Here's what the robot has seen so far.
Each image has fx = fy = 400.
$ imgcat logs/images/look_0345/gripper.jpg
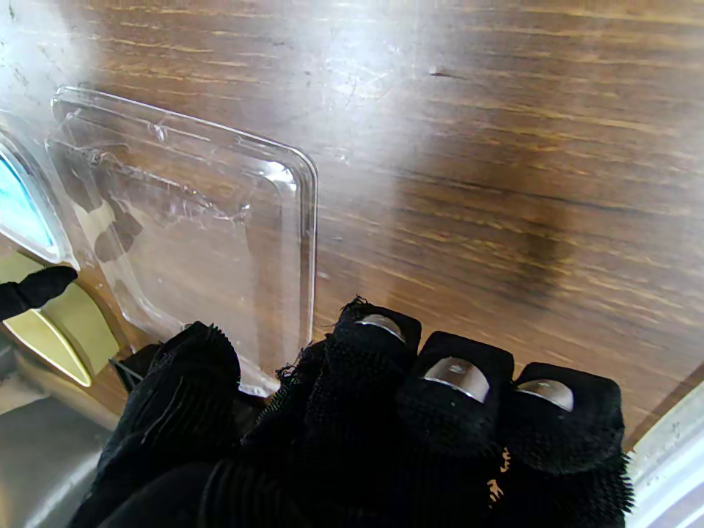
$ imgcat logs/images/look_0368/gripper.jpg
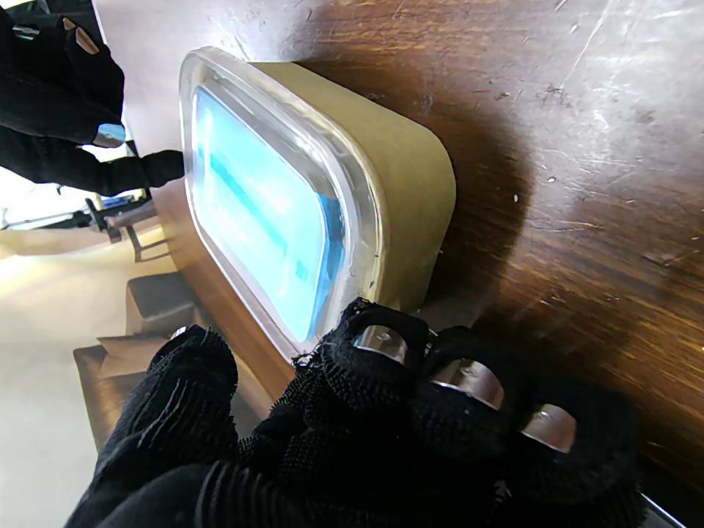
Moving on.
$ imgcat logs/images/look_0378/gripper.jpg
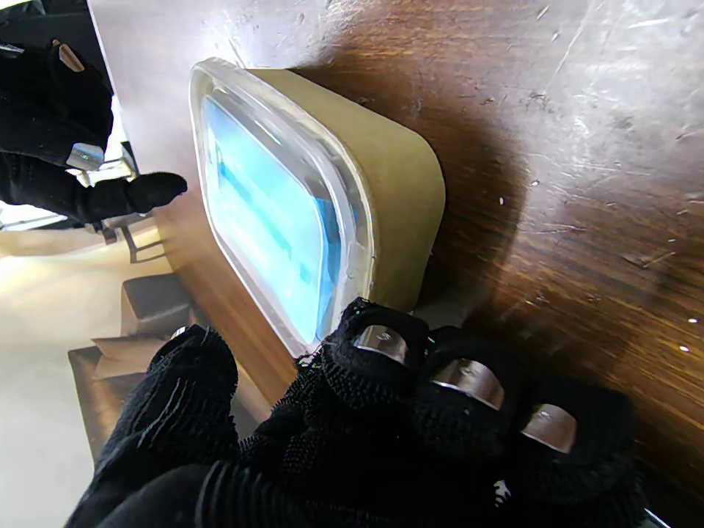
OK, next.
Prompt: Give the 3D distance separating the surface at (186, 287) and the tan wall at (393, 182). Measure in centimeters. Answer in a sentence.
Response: The straight-line distance between the surface at (186, 287) and the tan wall at (393, 182) is 67cm.

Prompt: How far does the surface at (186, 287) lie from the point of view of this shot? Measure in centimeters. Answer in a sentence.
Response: The surface at (186, 287) has a depth from the camera of 72cm.

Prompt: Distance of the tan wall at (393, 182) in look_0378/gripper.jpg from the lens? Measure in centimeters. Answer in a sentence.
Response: The image puts the tan wall at (393, 182) in look_0378/gripper.jpg at a depth of 14cm.

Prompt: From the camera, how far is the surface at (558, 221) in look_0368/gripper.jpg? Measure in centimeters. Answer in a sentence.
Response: The camera sees the surface at (558, 221) in look_0368/gripper.jpg at a depth of 13cm.

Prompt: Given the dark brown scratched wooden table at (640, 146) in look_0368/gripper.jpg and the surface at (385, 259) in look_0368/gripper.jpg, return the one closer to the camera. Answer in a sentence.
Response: Of the dark brown scratched wooden table at (640, 146) in look_0368/gripper.jpg and the surface at (385, 259) in look_0368/gripper.jpg, the camera is closer to the dark brown scratched wooden table at (640, 146) in look_0368/gripper.jpg.

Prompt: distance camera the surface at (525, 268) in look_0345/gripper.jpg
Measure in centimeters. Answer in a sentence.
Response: The image puts the surface at (525, 268) in look_0345/gripper.jpg at a depth of 14cm.

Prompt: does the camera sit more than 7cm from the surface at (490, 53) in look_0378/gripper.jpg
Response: Yes

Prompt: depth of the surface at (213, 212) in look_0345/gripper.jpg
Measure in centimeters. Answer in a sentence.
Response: The distance from the camera to the surface at (213, 212) in look_0345/gripper.jpg is 20cm.

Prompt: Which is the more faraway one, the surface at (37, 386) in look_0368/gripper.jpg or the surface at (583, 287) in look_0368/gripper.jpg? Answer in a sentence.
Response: Comparing the surface at (37, 386) in look_0368/gripper.jpg with the surface at (583, 287) in look_0368/gripper.jpg, the object at greater depth is the surface at (37, 386) in look_0368/gripper.jpg.

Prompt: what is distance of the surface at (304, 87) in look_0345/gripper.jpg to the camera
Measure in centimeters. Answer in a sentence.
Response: The range from the camera to the surface at (304, 87) in look_0345/gripper.jpg is 14cm.

